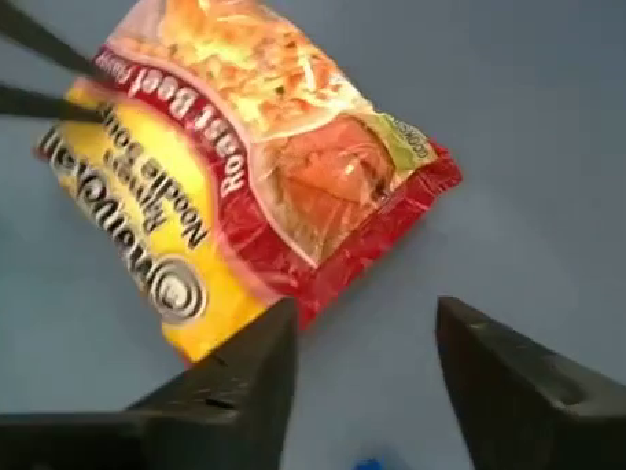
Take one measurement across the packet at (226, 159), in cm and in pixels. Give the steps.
Actual size ≈ 11.9 cm
Opposite edges: (110, 36), (345, 286)
Apparent size = sqrt((345 - 110)^2 + (286 - 36)^2) = 343 px
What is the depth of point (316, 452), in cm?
16.0
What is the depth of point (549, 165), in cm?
14.7
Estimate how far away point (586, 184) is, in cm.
14.3
